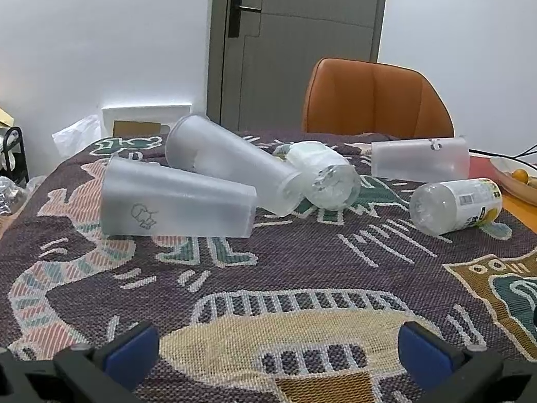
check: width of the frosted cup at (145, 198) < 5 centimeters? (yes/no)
No
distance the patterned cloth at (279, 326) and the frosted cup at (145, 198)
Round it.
17 centimeters
